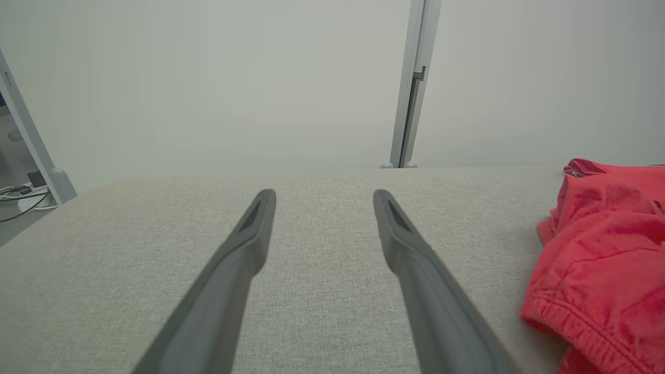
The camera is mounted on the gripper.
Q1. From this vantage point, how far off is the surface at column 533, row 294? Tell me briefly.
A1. I'd estimate 17.7 centimetres.

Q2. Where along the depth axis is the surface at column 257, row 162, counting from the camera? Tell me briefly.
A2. Roughly 74.9 centimetres.

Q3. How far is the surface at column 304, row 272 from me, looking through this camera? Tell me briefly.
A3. I'd say 23.6 centimetres.

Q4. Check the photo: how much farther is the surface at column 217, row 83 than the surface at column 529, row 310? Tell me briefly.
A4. By about 45.9 centimetres.

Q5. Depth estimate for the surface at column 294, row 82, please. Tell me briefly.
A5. 63.9 centimetres, roughly.

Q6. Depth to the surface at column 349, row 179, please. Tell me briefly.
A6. It's about 40.1 centimetres away.

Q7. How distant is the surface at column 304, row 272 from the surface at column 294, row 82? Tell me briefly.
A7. Looks like 52.6 centimetres.

